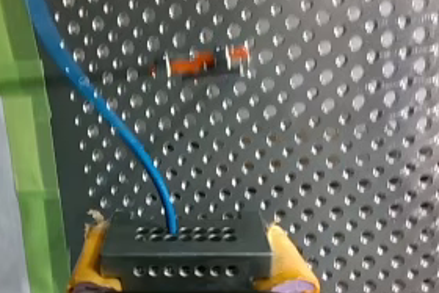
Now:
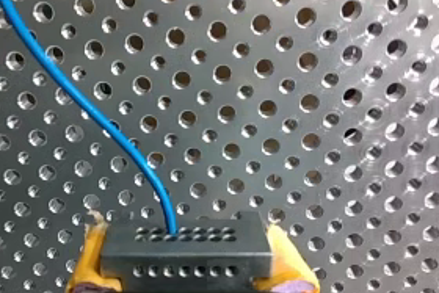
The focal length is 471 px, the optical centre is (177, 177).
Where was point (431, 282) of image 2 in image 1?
out of view
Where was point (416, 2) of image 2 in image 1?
out of view
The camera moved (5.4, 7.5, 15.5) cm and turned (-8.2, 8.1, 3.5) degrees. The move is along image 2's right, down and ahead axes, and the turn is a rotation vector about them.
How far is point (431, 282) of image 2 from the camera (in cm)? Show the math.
In image 1: out of view, so can't triangulate
Depth by eye ~ 26.6 cm
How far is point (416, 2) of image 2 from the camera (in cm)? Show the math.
In image 1: out of view, so can't triangulate
Depth by eye ~ 21.1 cm
